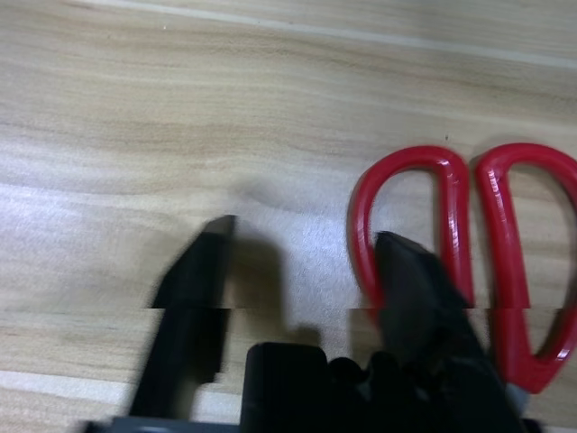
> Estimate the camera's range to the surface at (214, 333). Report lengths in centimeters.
Maybe 8 cm.
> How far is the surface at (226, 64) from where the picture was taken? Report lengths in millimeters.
Looks like 140 mm.
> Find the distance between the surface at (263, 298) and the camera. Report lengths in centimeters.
It's roughly 13 cm from the lens.
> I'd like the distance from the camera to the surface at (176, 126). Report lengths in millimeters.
Looks like 137 mm.
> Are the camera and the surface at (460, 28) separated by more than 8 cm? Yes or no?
Yes
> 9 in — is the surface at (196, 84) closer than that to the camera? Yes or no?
Yes
